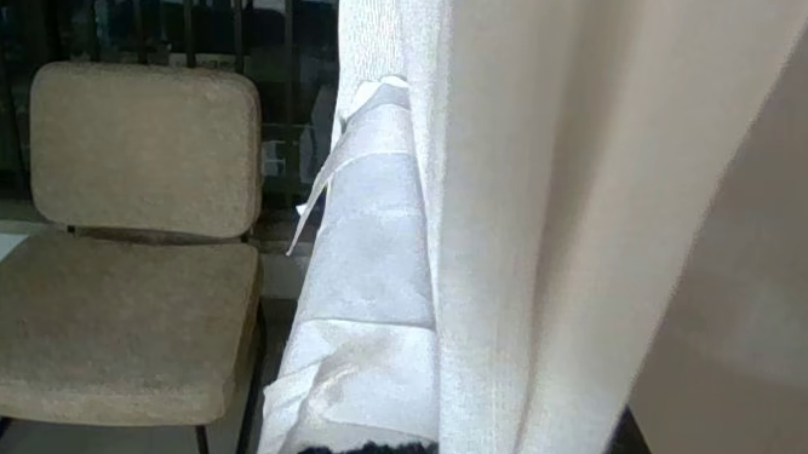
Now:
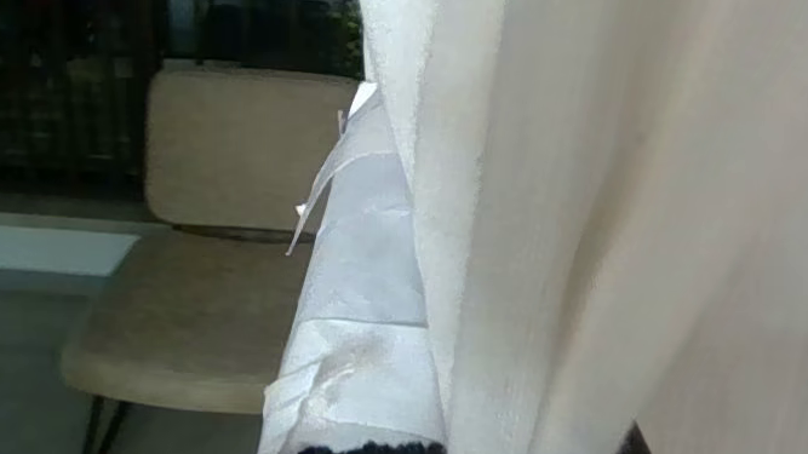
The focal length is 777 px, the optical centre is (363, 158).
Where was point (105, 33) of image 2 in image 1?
[1, 29]
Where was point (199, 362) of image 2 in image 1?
[59, 370]
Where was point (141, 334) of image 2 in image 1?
[5, 341]
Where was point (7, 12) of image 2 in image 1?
out of view
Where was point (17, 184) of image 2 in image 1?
out of view
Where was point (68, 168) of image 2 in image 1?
out of view
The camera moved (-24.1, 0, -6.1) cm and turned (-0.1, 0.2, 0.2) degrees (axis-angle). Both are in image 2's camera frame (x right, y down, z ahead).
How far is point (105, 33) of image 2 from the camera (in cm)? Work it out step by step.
In image 1: (1, 29)
Lens distortion: small
With the camera's turn undone = (1, 29) rotated by (0.1, -0.2, -0.2) degrees = (-3, 29)
Shift in x = -3 - 105 = -108 px
Pixels from centre = -3 - 363 = -366 px
Depth = (focal length × move right - pixels from centre × move ahead) / shift = (777 × (-24.1) - (-366) × (-6.1)) / (-108) = (-18725.7 - 2232.6) / (-108) = -20958.3 / (-108) = 194.1 cm
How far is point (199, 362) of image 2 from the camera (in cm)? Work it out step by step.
In image 1: (59, 370)
Lens distortion: small
With the camera's turn undone = (59, 370) rotated by (0.1, -0.2, -0.2) degrees = (57, 370)
Shift in x = 57 - 199 = -142 px
Pixels from centre = 57 - 363 = -306 px
Depth = (focal length × move right - pixels from centre × move ahead) / shift = (777 × (-24.1) - (-306) × (-6.1)) / (-142) = (-18725.7 - 1866.6) / (-142) = -20592.3 / (-142) = 145.0 cm
